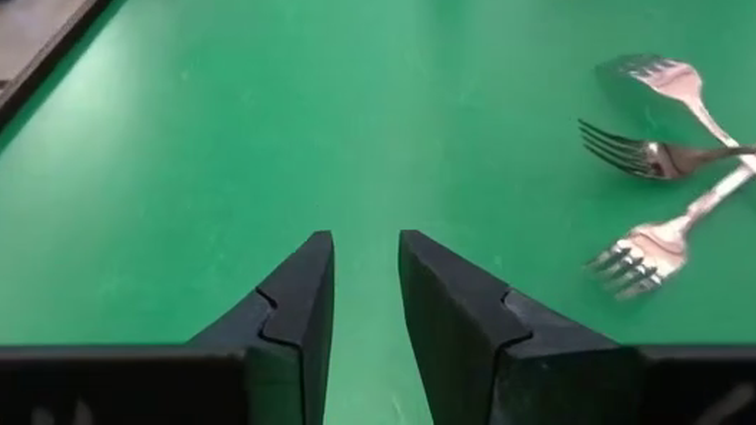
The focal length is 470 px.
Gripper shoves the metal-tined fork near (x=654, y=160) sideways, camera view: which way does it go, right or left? Right
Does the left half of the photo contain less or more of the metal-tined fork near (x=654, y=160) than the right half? Less
